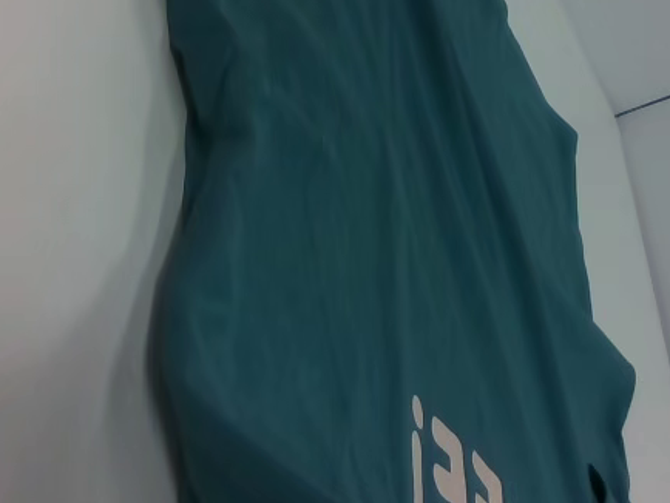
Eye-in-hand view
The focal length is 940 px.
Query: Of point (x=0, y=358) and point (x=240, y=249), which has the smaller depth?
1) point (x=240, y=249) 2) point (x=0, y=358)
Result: 2
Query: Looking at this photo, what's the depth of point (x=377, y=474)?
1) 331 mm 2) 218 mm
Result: 1
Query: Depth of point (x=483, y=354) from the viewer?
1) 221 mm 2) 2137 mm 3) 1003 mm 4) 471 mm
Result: 4
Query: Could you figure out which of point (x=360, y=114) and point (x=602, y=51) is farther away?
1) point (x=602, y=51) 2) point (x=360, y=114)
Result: 1
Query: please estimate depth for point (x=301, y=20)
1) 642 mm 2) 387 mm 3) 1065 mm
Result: 2
